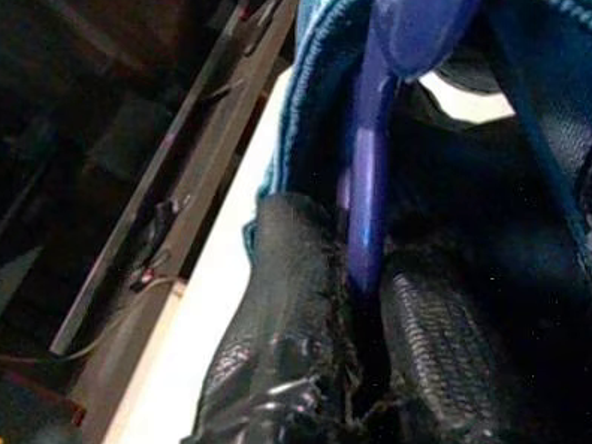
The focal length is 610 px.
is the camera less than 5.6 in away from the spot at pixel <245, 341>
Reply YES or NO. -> YES
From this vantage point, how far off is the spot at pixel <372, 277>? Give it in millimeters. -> 75 mm
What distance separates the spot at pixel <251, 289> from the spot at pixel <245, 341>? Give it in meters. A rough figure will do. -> 0.01 m
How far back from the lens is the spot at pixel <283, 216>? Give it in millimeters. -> 88 mm
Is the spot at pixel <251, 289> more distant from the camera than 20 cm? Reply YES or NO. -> NO
